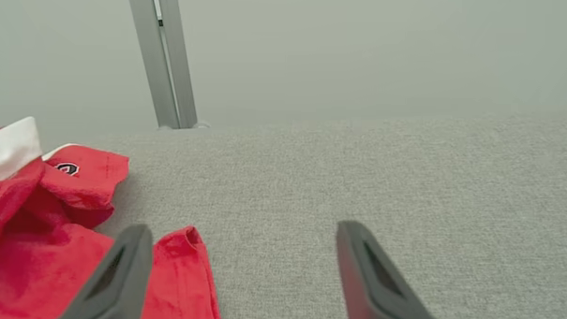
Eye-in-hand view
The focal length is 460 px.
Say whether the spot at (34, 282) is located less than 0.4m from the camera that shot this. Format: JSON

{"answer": true}

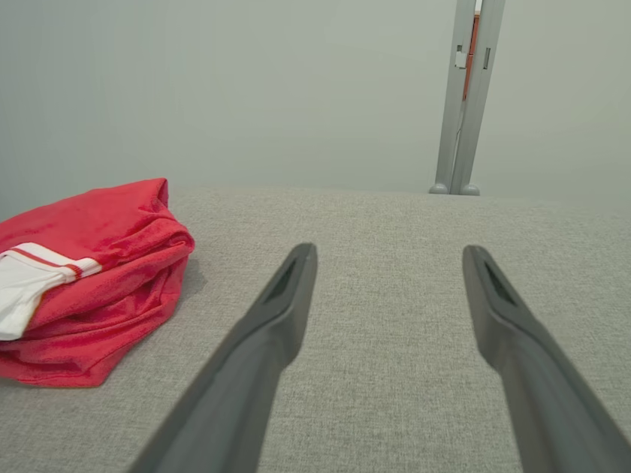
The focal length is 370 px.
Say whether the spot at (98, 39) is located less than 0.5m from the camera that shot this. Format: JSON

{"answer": false}

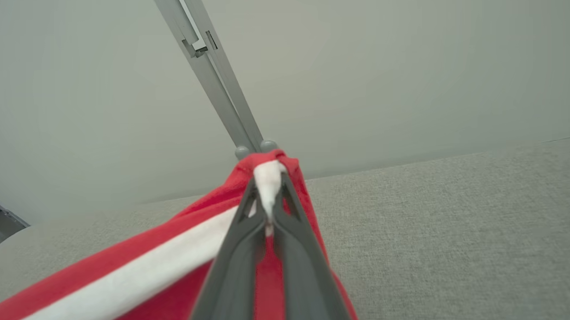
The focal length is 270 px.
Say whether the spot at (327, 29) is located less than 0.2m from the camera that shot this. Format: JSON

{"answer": false}

